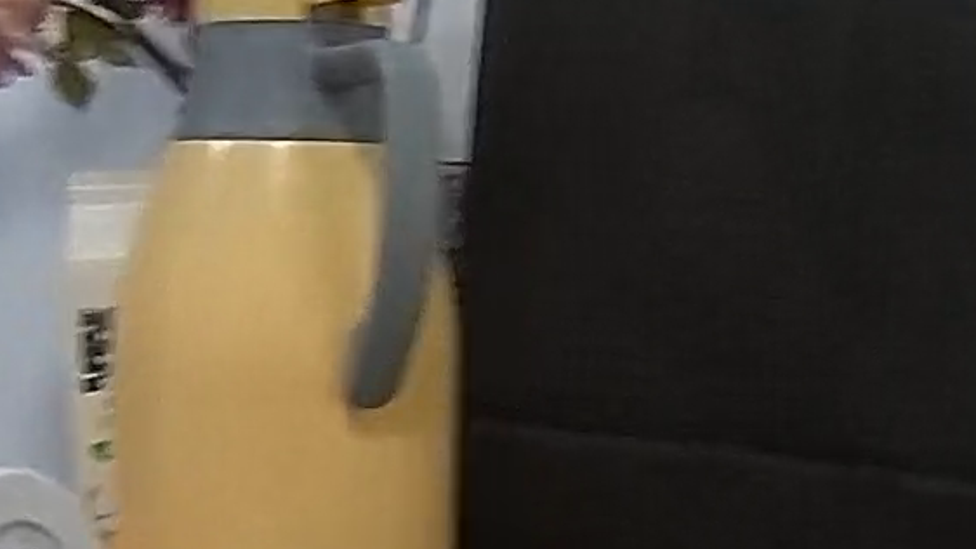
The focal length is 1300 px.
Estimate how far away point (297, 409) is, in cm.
46.0
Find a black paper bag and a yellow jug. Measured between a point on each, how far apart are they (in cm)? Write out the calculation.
Black paper bag: pixel (742, 209), depth ≈ 54.0 cm
Yellow jug: pixel (289, 318), depth ≈ 45.7 cm
Offset across the image ≈ 18.4 cm
Depth offset = 54.0 - 45.7 = 8.3 cm
Straight-line distance = √(offset across the image² + depth offset²) = √(18.4² + 8.3²) = 20.2 cm
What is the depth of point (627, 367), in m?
0.568
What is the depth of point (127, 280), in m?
0.494
